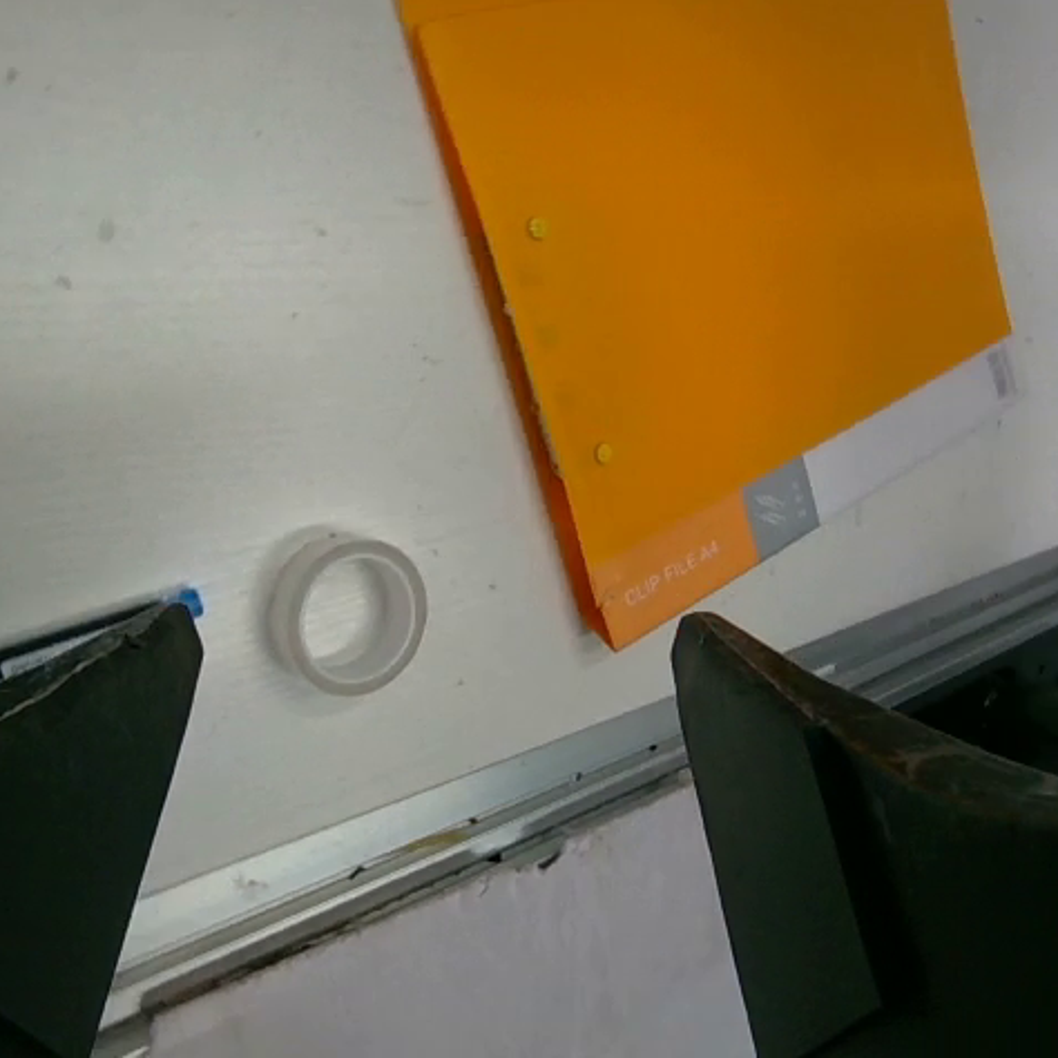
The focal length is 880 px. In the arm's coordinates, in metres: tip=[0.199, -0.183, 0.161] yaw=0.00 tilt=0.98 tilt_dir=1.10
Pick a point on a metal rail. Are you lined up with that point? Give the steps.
Metal rail: at (503, 777)
Where the gripper would land if it went straight down: (182, 564)
Error right in the image ≈ 0.127 m
Error up in the image ≈ -0.092 m
Image right, in the arm's axes = (cos(yaw), sin(yaw)) = (cos(0.00), sin(0.00)) = (1.000, 0.000)
Image up, in the arm's axes = (-sin(yaw), cos(yaw)) = (0.000, 1.000)
Move = error right × image right + error up × image up = 0.127 × (1.000, 0.000) + (-0.092) × (0.000, 1.000) = (0.127, -0.092) m
Goal = tip + move = (0.199, -0.183) + (0.127, -0.092) = (0.326, -0.275) m
Distance to move = √(0.127² + (-0.092)²) = 0.157 m
Lined up (within 0.02 m)? 0.157 ≥ 0.02, so no
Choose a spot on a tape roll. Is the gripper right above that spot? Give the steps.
Tape roll: at (349, 614)
Where the gripper would land if it went straight down: (182, 564)
Error right in the image ≈ 0.056 m
Error up in the image ≈ -0.020 m
Image right, in the arm's axes = (cos(yaw), sin(yaw)) = (cos(0.00), sin(0.00)) = (1.000, 0.000)
Image up, in the arm's axes = (-sin(yaw), cos(yaw)) = (0.000, 1.000)
Move = error right × image right + error up × image up = 0.056 × (1.000, 0.000) + (-0.020) × (0.000, 1.000) = (0.056, -0.020) m
Goal = tip + move = (0.199, -0.183) + (0.056, -0.020) = (0.255, -0.203) m
Distance to move = √(0.056² + (-0.020)²) = 0.059 m
Lined up (within 0.02 m)? 0.059 ≥ 0.02, so no
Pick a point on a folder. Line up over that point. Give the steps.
Folder: at (726, 255)
Where the gripper would land if it went straight down: (182, 564)
Error right in the image ≈ 0.221 m
Error up in the image ≈ 0.122 m
Image right, in the arm's axes = (cos(yaw), sin(yaw)) = (cos(0.00), sin(0.00)) = (1.000, 0.000)
Image up, in the arm's axes = (-sin(yaw), cos(yaw)) = (0.000, 1.000)
Move = error right × image right + error up × image up = 0.221 × (1.000, 0.000) + 0.122 × (0.000, 1.000) = (0.221, 0.122) m
Goal = tip + move = (0.199, -0.183) + (0.221, 0.122) = (0.420, -0.061) m
Distance to move = √(0.221² + 0.122²) = 0.252 m
Lined up to begin with (within 0.02 m)? 0.252 ≥ 0.02, so no
